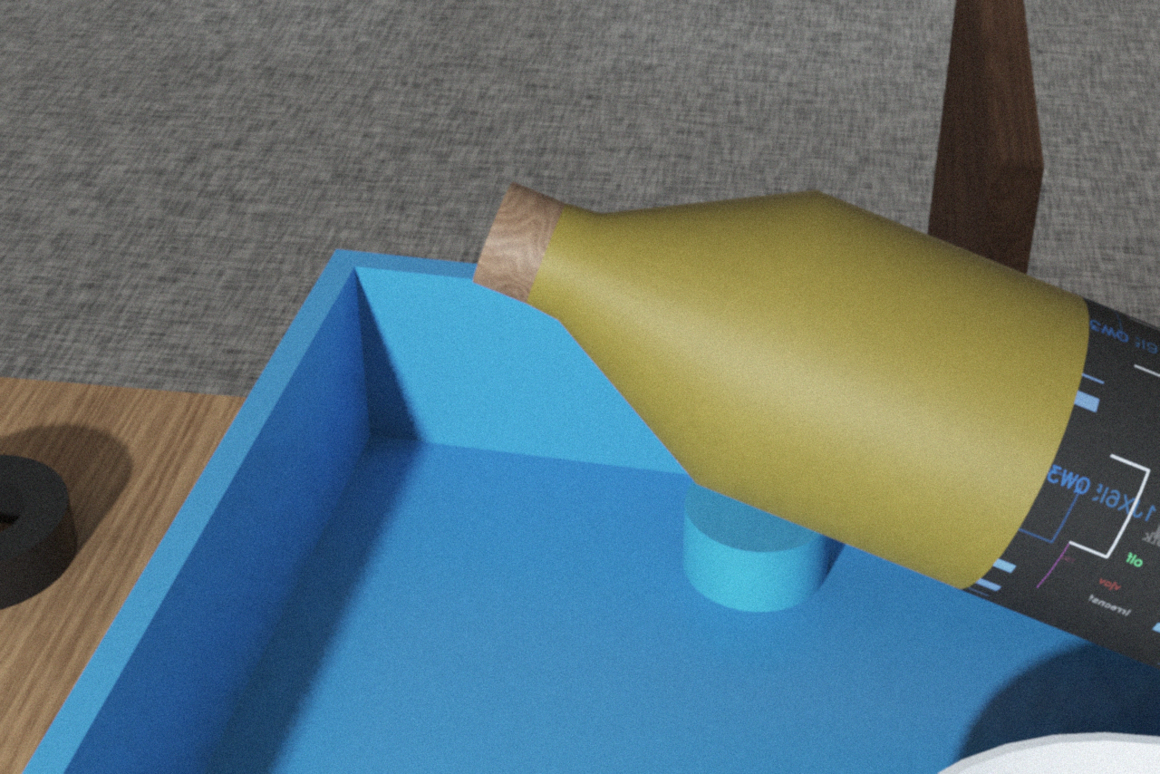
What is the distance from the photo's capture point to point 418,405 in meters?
0.65

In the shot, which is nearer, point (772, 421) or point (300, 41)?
point (772, 421)

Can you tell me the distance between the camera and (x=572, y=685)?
559mm

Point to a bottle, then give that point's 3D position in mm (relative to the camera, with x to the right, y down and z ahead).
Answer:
[873, 390], at (74, 1, 463)

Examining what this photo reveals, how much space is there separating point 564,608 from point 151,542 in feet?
0.47

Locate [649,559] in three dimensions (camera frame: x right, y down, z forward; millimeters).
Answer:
(23, 57, 606)

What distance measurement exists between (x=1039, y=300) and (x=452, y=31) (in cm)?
273.1

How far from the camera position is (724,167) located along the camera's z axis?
2.74 meters

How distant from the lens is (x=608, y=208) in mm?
2641

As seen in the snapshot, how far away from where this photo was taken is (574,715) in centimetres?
54.9

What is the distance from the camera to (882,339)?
18.27 inches

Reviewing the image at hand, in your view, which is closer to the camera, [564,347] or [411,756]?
[411,756]

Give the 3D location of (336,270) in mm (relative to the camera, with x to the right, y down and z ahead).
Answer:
(-82, -39, 618)

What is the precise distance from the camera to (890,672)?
563 millimetres

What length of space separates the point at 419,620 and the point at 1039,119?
2449mm

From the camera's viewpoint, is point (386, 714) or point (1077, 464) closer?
point (1077, 464)

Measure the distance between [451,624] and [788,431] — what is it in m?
0.16

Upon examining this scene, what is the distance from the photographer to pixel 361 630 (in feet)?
1.90
